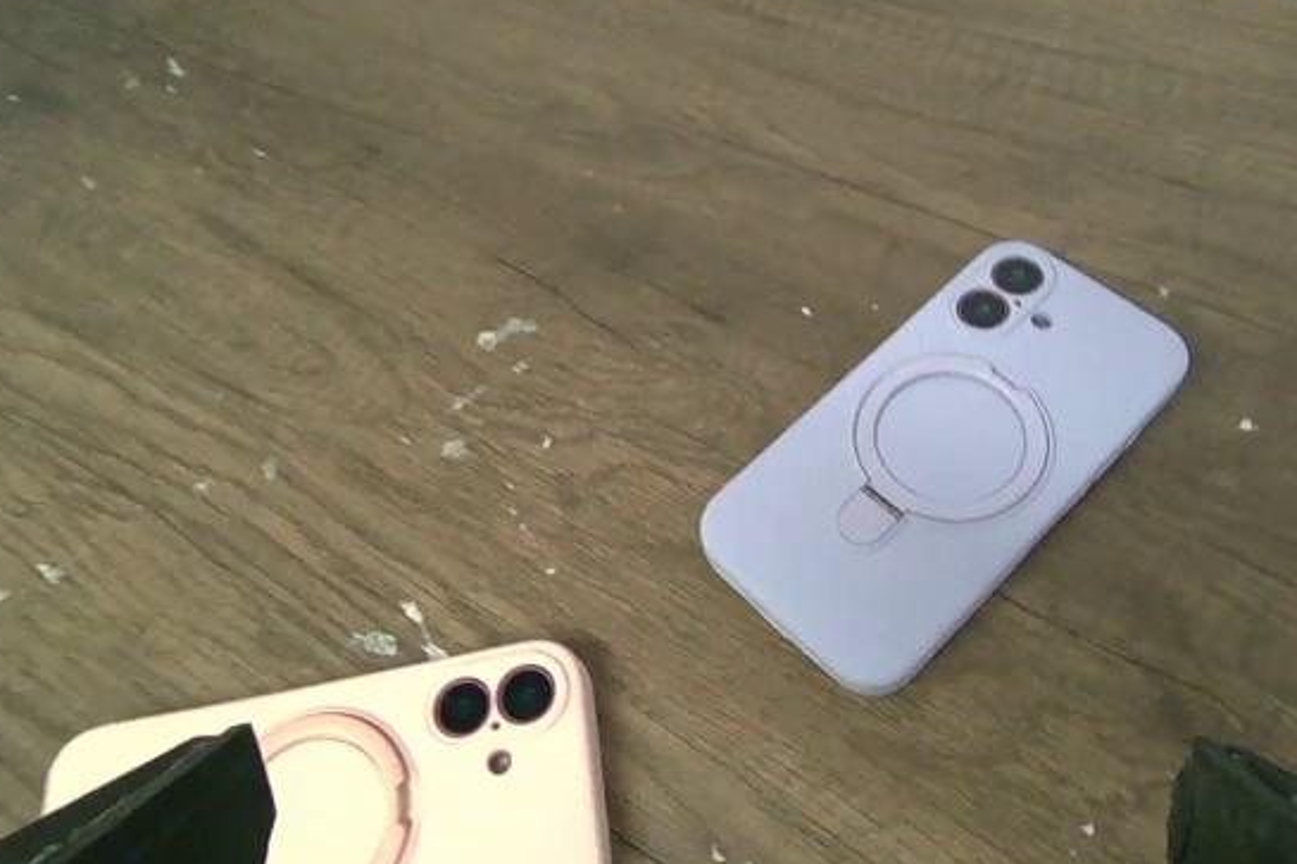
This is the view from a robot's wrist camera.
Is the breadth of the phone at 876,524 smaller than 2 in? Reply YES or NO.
NO

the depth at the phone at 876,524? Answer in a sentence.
The phone at 876,524 is at a depth of 10.4 in.

